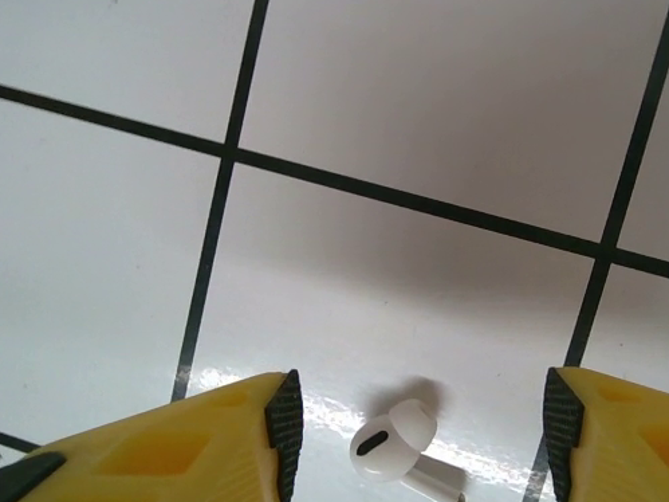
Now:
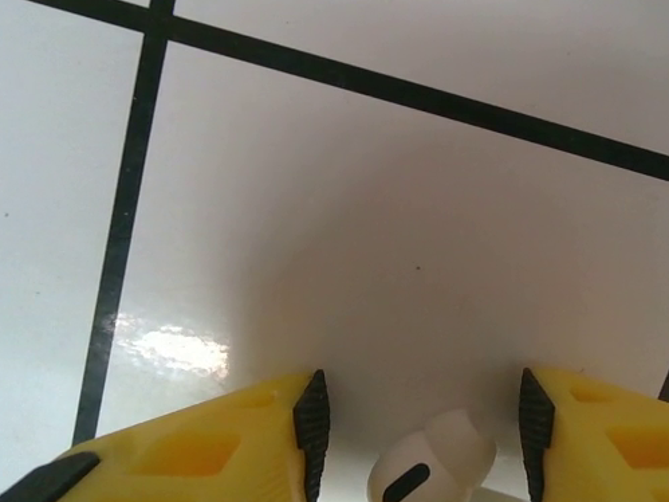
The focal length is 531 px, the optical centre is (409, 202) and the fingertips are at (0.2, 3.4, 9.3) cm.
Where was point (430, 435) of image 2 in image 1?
[394, 414]
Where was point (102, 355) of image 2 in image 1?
[184, 379]
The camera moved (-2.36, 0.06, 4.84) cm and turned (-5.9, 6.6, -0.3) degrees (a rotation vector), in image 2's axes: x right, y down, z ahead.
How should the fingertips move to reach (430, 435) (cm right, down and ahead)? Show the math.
In image 1: (394, 414)
Lens distortion: small
With the camera's turn undone = (394, 414) rotated by (5.9, -6.6, 0.3) degrees = (333, 354)
Disparity in x = 333 − 430 = -97 px
Pixels from centre = 333 − 409 = -76 px
Depth = (focal length × move right − pixels from centre × move ahead) / disparity = (531 × (-2.36) − (-76) × 4.84) / (-97) = (-1253.16 − (-367.84)) / (-97) = -885.32 / (-97) = 9.1 cm
Right of the camera = (x − centre x) × depth / focal length = (430 − 409) × 9.1 / 531 = 0.4 cm
Down from the camera = (y − centre y) × depth / focal length = (435 − 202) × 9.1 / 531 = 4.0 cm
Offset = (right, down, depth) − fingertips = (0.4, 4.0, 9.1) − (0.2, 3.4, 9.3) = (0.2, 0.6, -0.2) cm
Is that point where the fingertips would close? yes
